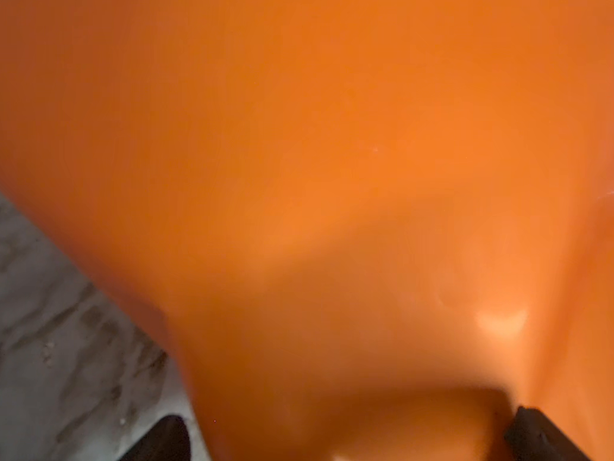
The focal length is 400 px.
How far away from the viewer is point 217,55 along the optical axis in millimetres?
65

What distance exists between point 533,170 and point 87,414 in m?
0.134

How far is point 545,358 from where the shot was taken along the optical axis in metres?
0.099

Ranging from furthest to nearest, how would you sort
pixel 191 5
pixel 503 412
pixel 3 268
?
pixel 3 268 → pixel 503 412 → pixel 191 5

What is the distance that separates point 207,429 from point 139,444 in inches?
0.54

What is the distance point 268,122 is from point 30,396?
0.103 metres

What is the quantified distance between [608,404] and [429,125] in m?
0.102

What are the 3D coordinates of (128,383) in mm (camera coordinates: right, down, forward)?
(-52, 42, 128)

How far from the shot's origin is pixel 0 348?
117mm

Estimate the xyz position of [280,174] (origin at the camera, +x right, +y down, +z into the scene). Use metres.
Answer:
(-0.004, -0.009, 0.069)

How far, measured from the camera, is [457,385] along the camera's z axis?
3.55 inches

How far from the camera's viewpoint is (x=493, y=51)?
7.9cm

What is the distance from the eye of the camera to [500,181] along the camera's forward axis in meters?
0.082

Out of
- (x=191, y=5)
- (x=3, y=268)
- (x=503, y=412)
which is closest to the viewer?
(x=191, y=5)

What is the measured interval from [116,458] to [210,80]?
0.111 metres

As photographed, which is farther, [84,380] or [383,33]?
[84,380]

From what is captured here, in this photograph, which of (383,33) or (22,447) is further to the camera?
(22,447)

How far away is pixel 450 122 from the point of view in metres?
0.076

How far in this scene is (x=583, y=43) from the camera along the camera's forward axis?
0.072 metres

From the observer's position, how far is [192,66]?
6.5 centimetres

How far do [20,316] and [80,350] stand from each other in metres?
0.017

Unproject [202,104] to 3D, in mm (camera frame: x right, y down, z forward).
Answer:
(-16, -19, 66)

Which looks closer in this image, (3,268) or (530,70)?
(530,70)
